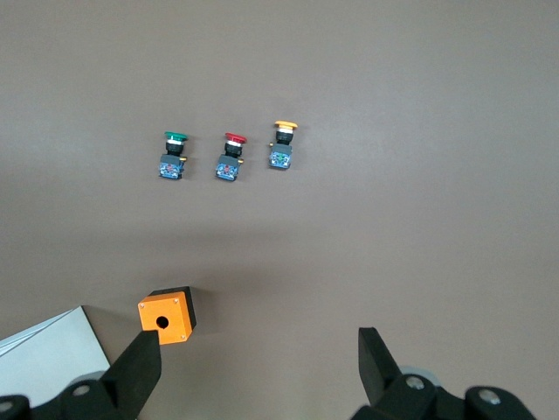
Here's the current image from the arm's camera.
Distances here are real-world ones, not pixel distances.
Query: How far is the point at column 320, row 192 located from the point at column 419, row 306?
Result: Approximately 28.1 cm.
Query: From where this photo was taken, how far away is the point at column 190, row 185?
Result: Approximately 60.6 cm.
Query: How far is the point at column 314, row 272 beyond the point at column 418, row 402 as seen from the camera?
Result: Approximately 52.4 cm.
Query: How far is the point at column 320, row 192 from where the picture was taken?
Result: Approximately 60.2 cm.
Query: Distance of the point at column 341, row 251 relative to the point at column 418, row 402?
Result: Approximately 52.3 cm.
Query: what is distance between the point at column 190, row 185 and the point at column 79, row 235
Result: Approximately 23.1 cm.
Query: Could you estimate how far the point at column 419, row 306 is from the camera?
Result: Approximately 62.2 cm.
